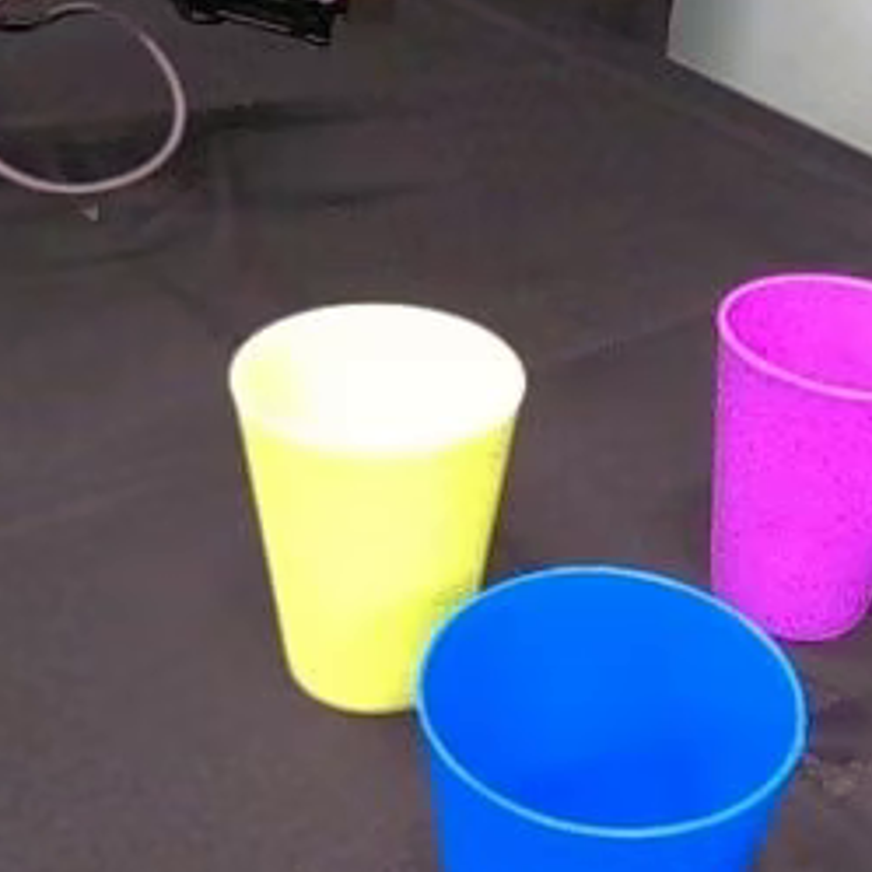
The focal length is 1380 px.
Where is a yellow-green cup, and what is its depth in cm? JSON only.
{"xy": [376, 499], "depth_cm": 28.2}
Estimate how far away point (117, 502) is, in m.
0.392
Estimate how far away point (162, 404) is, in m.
0.436
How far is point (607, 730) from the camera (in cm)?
26.7
